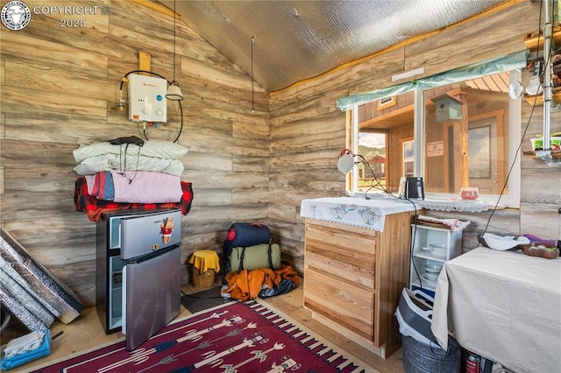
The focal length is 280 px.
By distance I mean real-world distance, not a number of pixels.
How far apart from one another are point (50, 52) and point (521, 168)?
3.64 m

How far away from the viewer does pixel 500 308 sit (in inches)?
49.2

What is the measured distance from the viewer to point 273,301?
2676 mm

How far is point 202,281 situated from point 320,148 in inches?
74.0

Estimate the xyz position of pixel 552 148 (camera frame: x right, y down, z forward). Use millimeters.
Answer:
(1470, -206, 1530)

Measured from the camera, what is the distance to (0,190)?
2.21 meters

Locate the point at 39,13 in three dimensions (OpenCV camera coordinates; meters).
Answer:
(-1.97, -1.42, 2.32)

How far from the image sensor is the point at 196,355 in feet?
6.14

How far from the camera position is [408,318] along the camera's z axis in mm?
1680

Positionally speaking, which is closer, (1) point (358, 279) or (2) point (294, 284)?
(1) point (358, 279)

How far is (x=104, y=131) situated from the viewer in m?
2.61

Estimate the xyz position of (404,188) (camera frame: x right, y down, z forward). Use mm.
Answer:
(992, 18, 2266)

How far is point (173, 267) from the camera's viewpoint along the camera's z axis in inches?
89.5

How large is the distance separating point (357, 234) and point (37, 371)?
84.9 inches

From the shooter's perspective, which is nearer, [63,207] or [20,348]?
[20,348]

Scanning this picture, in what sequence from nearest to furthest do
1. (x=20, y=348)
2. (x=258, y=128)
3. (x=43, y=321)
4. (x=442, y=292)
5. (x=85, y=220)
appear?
(x=442, y=292) < (x=20, y=348) < (x=43, y=321) < (x=85, y=220) < (x=258, y=128)

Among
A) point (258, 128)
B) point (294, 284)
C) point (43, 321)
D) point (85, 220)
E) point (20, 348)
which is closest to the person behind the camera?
point (20, 348)

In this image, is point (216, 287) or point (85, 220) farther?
point (216, 287)

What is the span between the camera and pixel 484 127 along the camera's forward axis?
205 centimetres

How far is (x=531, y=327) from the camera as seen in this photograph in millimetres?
1164

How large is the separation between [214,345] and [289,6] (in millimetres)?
2657

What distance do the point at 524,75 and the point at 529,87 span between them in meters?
0.26

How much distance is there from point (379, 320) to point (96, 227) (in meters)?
2.29
